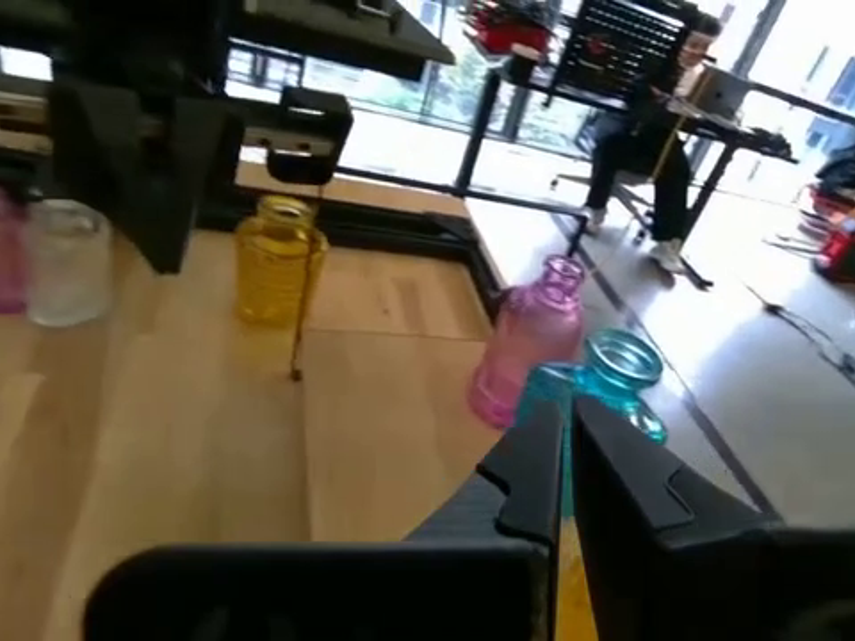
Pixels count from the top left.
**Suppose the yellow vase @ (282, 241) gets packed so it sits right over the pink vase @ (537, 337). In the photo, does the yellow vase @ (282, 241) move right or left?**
right

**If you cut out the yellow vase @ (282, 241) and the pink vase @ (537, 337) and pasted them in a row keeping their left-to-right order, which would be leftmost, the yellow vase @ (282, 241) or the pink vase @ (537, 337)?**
the yellow vase

